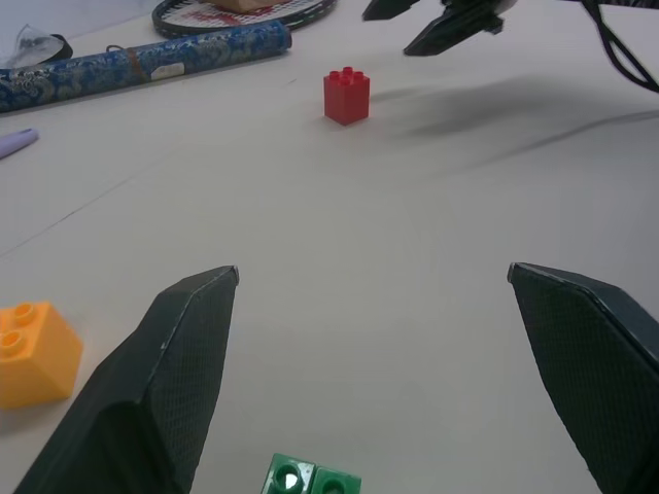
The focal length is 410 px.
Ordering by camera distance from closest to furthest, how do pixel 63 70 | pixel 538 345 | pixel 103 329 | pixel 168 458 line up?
1. pixel 168 458
2. pixel 538 345
3. pixel 103 329
4. pixel 63 70

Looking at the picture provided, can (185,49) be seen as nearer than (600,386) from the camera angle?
No

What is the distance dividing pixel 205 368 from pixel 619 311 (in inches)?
2.92

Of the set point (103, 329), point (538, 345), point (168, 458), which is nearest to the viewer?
point (168, 458)

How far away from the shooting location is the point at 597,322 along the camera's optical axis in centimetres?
7.0

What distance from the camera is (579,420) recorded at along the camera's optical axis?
7.4cm

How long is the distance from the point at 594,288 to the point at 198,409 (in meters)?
0.076

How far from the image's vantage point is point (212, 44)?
1.545 ft

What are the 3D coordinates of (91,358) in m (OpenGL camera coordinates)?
(-0.116, -0.054, -0.196)

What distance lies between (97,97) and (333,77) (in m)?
0.281

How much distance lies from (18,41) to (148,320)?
0.725 metres

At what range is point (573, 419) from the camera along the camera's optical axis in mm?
76

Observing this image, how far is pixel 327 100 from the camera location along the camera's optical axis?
1.206ft

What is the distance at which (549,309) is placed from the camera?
8.4 cm

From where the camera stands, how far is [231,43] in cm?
47.7

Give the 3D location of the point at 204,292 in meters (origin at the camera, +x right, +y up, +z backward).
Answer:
(-0.025, -0.009, -0.080)

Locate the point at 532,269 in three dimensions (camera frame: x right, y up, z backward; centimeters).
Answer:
(4.7, -0.5, -9.4)

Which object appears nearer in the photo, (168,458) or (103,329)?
(168,458)

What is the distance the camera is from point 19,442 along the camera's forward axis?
17.0cm

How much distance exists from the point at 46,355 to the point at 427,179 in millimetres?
248

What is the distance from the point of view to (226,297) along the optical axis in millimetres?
92

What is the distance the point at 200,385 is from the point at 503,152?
0.303m

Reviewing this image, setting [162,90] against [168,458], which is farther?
[162,90]
